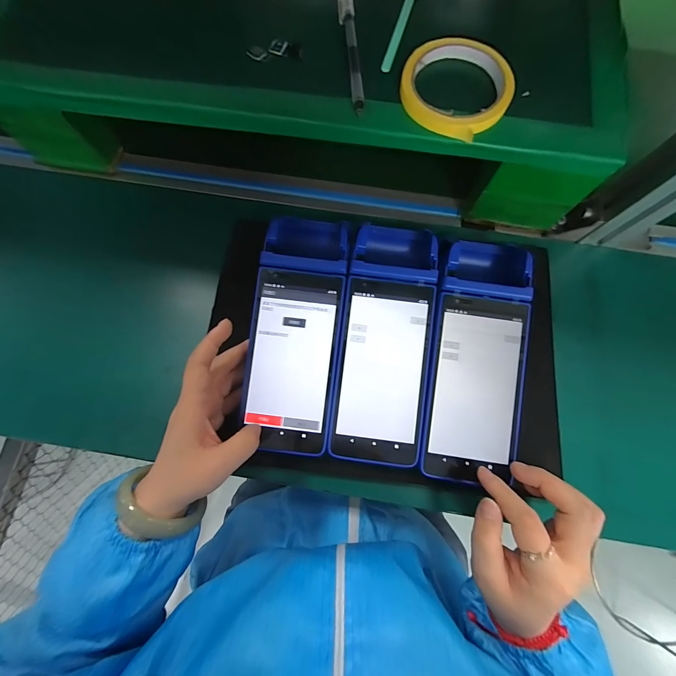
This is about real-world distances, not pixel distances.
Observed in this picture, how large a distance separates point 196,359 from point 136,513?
0.123m

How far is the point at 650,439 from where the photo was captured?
1.355 ft

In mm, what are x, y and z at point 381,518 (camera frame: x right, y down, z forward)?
(49, 203, 347)

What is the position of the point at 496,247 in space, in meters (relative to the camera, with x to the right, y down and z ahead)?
(0.159, -0.091, 0.312)

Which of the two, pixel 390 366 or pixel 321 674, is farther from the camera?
pixel 390 366

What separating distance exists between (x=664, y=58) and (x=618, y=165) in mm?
396

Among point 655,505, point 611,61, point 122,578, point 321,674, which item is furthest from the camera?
point 655,505

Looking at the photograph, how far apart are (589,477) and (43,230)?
6.437 feet

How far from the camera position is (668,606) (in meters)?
0.917

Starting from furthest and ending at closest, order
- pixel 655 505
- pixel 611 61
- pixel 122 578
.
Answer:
pixel 655 505 > pixel 611 61 > pixel 122 578

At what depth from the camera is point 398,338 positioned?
0.277m

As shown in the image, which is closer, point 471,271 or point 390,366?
point 390,366

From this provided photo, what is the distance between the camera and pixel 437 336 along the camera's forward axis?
27.5cm

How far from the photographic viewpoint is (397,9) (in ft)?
0.914

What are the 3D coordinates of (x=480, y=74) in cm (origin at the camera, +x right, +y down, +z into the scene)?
(12.4, -23.0, 27.0)

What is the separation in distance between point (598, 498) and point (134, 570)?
0.550 m

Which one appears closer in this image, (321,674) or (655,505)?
(321,674)

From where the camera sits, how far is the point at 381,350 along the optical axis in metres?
0.277

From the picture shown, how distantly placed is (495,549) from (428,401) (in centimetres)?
11.1

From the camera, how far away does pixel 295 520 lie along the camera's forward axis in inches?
13.05

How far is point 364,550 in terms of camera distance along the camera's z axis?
24.7 cm

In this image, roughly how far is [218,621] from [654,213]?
0.496 m

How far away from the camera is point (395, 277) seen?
28.1 centimetres
